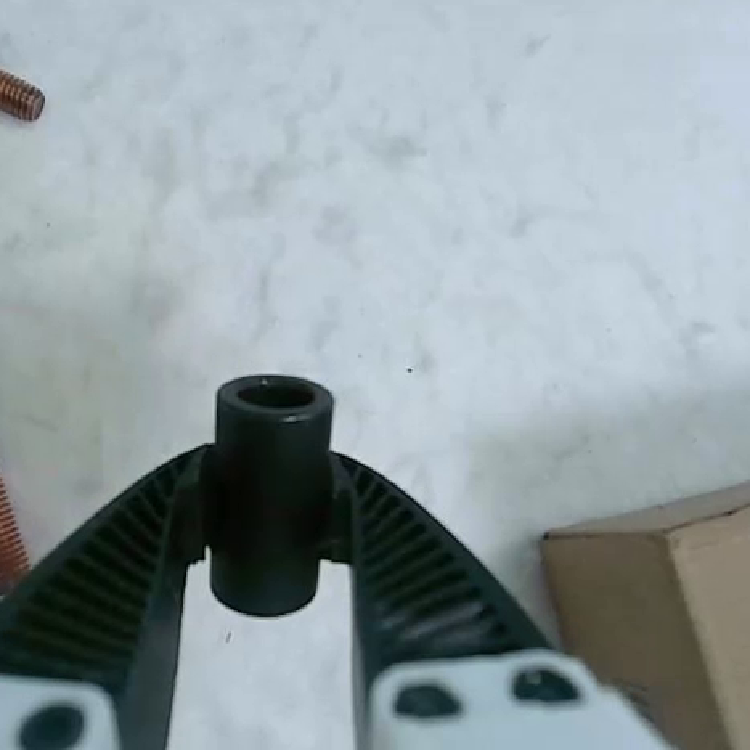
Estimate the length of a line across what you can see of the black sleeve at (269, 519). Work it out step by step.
Physical size: about 4.2 cm
Endpoints: (269, 375), (269, 615)
Apparent size = 615 - 375 = 240 px
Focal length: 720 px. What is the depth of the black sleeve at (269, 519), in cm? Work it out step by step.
Depth = focal length * physical size / apparent size = 720 * 4.2 / 240 = 12.6 cm
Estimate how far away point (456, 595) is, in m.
0.095
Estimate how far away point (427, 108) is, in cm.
22.3
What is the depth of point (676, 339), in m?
0.217
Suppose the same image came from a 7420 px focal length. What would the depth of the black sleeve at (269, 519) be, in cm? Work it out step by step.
Depth = focal length * physical size / apparent size = 7420 * 4.2 / 240 = 129.8 cm
